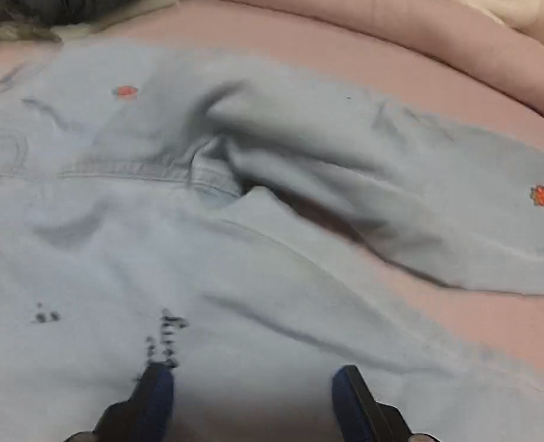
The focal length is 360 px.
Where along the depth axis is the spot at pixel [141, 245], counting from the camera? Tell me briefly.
Estimated at 141 mm.

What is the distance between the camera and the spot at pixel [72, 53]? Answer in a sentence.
It's 248 mm away.

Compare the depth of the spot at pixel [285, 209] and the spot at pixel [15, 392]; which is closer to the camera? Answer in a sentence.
That's the spot at pixel [15, 392].

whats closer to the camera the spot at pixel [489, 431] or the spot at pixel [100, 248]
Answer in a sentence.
That's the spot at pixel [489, 431].

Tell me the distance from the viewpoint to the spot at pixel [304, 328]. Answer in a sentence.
That's 123 mm.

